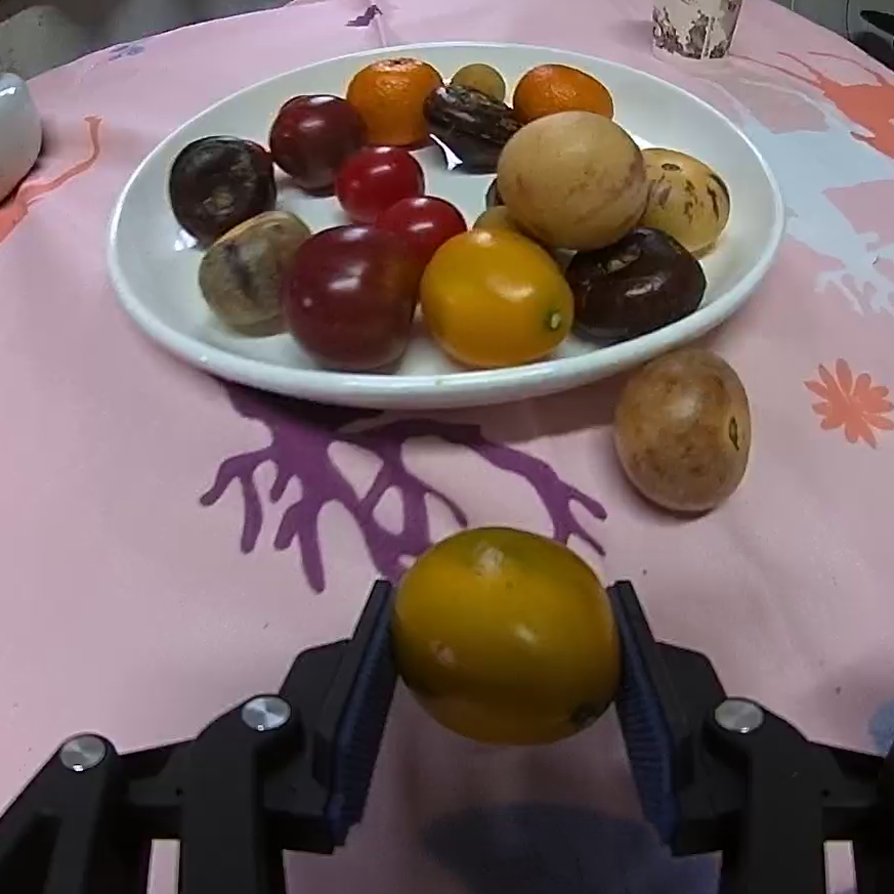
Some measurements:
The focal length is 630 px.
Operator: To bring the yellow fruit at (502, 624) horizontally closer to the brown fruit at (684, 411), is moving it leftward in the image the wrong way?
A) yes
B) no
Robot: A) yes
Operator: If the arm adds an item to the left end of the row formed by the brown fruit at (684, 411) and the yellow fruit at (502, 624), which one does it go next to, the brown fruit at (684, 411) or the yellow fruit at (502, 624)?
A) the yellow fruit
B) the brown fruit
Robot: A) the yellow fruit
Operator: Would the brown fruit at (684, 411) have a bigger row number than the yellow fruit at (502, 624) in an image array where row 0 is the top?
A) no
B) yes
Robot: A) no
